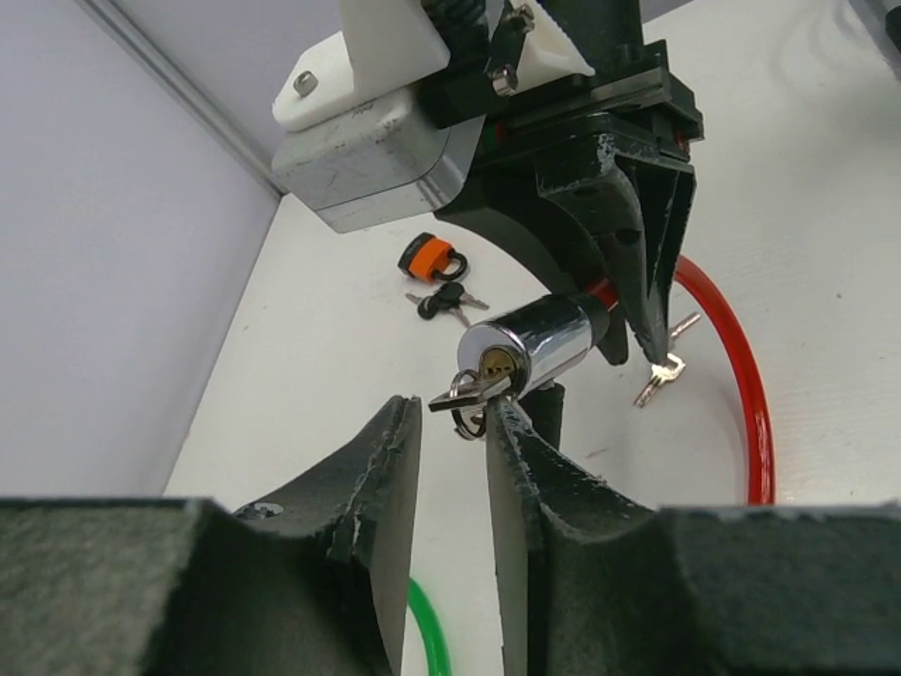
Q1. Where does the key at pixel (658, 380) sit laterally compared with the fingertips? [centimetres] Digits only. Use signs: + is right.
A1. 13

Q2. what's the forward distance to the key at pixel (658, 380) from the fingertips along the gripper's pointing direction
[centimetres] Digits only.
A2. 13

